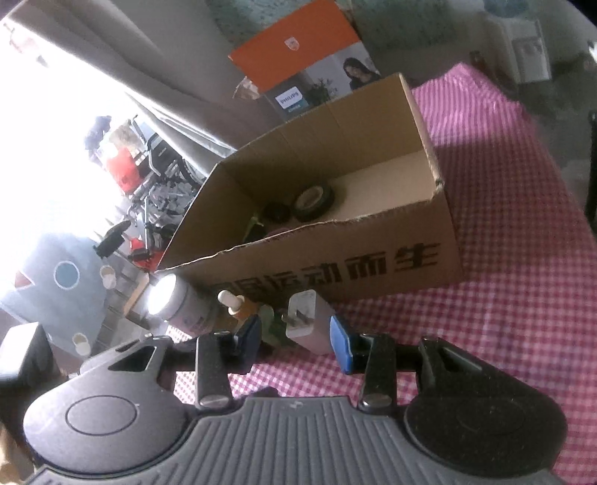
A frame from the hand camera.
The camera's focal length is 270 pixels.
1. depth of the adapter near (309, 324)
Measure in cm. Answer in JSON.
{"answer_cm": 20.4}
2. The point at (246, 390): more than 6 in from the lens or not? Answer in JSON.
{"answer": true}
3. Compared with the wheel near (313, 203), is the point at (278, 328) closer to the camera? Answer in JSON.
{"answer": true}
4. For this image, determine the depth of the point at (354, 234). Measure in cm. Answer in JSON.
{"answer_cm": 16.6}
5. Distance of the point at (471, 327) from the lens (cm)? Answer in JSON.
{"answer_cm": 16.8}
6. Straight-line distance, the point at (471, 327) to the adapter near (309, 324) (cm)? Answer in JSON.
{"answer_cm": 12.3}
